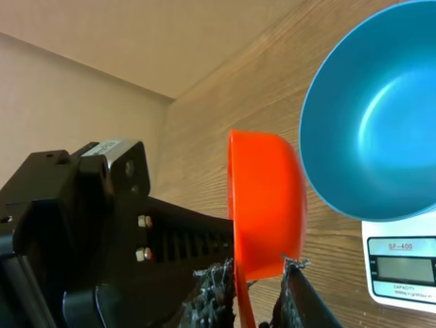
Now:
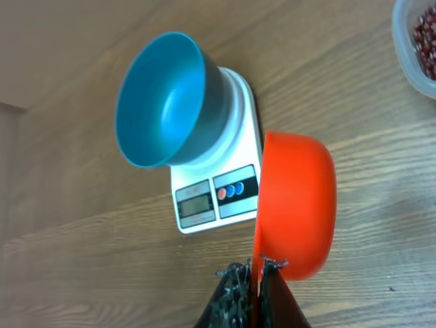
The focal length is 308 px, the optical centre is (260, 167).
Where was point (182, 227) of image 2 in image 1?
[374, 293]
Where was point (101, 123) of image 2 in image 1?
[253, 122]
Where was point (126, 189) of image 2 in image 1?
hidden
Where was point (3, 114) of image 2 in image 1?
[155, 103]
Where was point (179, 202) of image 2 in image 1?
[373, 255]
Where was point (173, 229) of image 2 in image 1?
[353, 285]
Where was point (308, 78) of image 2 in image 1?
out of view
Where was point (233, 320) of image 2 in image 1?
on the gripper
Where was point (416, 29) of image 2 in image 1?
out of view
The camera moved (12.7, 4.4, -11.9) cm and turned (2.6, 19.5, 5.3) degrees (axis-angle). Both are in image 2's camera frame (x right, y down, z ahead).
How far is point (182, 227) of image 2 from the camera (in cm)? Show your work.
Same point in image 1: (374, 293)
Lens distortion: small
Without the rotation = (374, 293) rotated by (-2.6, -19.5, -5.3) degrees = (276, 294)
Shift in x = 276 − 182 = 94 px
Pixels from centre = 276 − 260 = 16 px
Depth = (focal length × move right − pixels from centre × move ahead) ÷ shift = (308 × 12.7 − 16 × (-11.9)) ÷ 94 = (3911.6 − (-190.4)) ÷ 94 = 4102 ÷ 94 = 43.6 cm
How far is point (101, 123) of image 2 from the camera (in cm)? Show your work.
Same point in image 1: (253, 122)
Lens distortion: small
Without the rotation = (253, 122) rotated by (-2.6, -19.5, -5.3) degrees = (140, 140)
Shift in x = 140 − 101 = 39 px
Pixels from centre = 140 − 260 = -120 px
Depth = (focal length × move right − pixels from centre × move ahead) ÷ shift = (308 × 12.7 − (-120) × (-11.9)) ÷ 39 = (3911.6 − 1428) ÷ 39 = 2483.6 ÷ 39 = 63.7 cm
